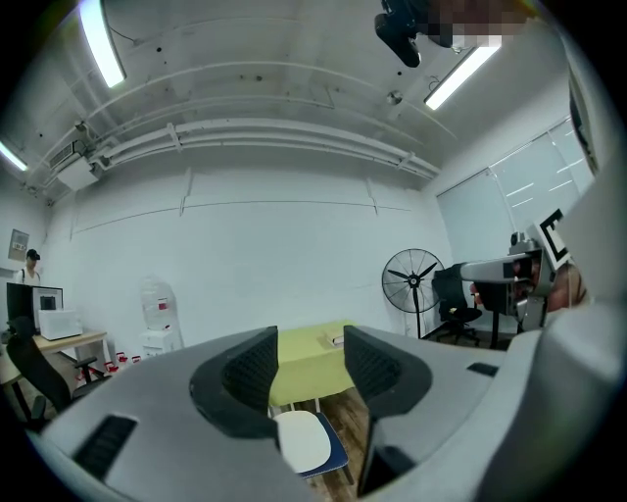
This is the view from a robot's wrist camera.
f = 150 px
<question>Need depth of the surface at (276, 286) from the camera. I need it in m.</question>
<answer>The depth is 1.503m.</answer>
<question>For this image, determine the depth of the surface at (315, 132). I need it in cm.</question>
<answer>The camera is 147.0cm from the surface at (315, 132).</answer>
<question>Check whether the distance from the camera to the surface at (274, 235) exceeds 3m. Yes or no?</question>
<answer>No.</answer>
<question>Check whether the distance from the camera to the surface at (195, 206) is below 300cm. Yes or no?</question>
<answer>Yes.</answer>
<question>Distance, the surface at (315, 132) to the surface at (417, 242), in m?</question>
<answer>Approximately 2.206m.</answer>
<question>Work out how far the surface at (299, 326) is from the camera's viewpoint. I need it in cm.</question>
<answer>It's roughly 145.9cm from the lens.</answer>
